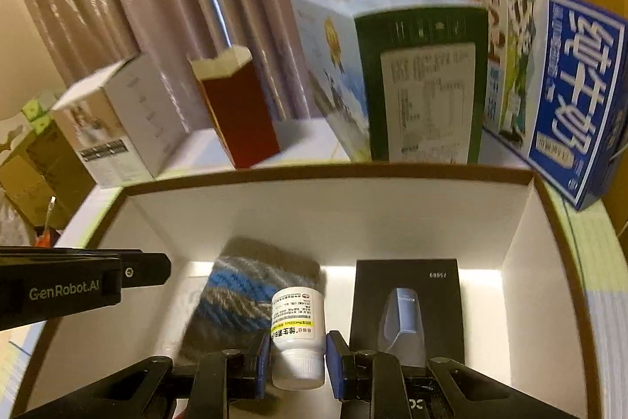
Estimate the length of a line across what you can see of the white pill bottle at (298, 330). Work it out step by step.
Physical size ≈ 4.5 cm
Edges: (298, 286), (298, 390)
Size in the image = 390 - 286 = 104 px
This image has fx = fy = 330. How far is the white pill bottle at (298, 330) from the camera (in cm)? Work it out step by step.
Distance from the camera = focal length * physical size / size in the image = 330 * 4.5 / 104 = 14.3 cm
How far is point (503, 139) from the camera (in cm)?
35.0
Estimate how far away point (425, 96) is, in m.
0.242
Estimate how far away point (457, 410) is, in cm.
6.1
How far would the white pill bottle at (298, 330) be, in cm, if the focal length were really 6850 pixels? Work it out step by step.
Distance from the camera = focal length * physical size / size in the image = 6850 * 4.5 / 104 = 296.4 cm
